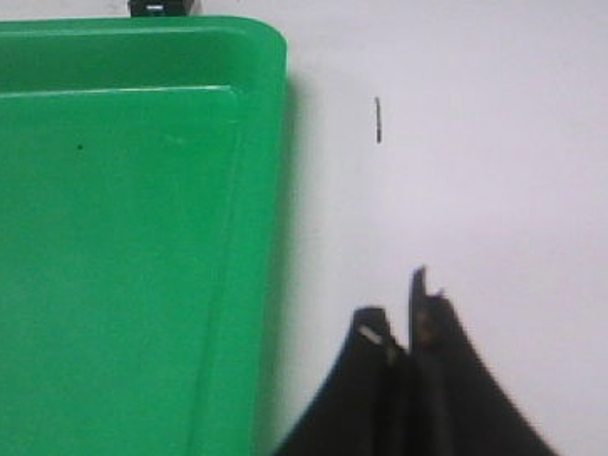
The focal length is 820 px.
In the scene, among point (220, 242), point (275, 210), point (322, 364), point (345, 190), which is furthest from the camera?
point (345, 190)

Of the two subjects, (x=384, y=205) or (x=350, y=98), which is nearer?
(x=384, y=205)

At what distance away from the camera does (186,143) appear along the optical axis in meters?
0.38

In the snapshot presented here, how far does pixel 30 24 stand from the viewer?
1.355ft

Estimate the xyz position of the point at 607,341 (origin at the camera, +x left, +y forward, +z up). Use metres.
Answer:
(-0.105, 0.282, -0.039)

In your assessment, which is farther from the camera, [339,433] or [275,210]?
[275,210]

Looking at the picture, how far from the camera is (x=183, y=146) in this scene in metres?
0.38

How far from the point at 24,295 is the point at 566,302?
7.73 inches

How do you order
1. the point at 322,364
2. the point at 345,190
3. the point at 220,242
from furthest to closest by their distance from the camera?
the point at 345,190, the point at 220,242, the point at 322,364

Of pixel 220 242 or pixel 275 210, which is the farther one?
pixel 220 242

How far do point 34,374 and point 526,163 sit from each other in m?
0.21

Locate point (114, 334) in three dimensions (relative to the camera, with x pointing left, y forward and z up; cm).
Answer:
(6.4, 29.9, -3.6)

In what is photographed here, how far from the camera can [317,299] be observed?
1.008 ft

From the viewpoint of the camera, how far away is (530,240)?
0.32 meters

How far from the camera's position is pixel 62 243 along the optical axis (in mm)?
335

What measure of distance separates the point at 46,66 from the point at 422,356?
35.8 cm

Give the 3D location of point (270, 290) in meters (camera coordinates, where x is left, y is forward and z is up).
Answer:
(0.012, 0.312, -0.023)

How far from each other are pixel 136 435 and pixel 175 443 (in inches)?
0.49

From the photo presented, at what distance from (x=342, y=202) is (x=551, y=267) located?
0.297 ft

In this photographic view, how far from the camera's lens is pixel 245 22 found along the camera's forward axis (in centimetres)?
40.5

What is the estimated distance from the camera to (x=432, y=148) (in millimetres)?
371

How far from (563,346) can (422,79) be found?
0.18m

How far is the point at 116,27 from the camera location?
0.41 metres
